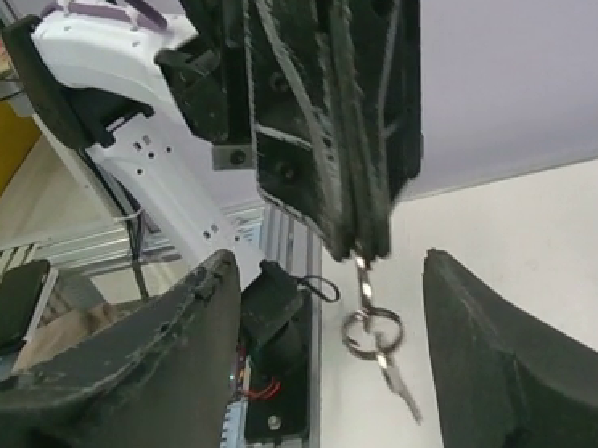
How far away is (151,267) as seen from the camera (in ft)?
3.244

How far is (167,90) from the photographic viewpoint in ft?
1.269

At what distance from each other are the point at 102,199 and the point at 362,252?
862mm

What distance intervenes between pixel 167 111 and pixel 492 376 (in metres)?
0.352

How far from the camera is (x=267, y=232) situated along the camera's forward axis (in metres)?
0.917

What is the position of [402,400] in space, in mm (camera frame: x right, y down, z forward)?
(107, 181, 647)

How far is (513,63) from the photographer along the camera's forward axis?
80.9 cm

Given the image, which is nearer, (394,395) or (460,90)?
(394,395)

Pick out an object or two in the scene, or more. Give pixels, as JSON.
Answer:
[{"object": "keys", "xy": [383, 360]}]

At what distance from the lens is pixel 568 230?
2.423 ft

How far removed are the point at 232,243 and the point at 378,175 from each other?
1.535ft

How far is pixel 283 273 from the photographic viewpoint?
650 mm

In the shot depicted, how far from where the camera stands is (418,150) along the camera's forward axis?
23.1 centimetres

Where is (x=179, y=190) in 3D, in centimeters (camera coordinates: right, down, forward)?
(-11.0, -3.2, 58.7)

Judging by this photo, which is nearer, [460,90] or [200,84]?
[200,84]

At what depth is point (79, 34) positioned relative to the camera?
437 mm

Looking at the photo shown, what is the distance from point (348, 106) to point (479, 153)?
787mm

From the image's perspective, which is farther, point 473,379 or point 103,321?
point 103,321
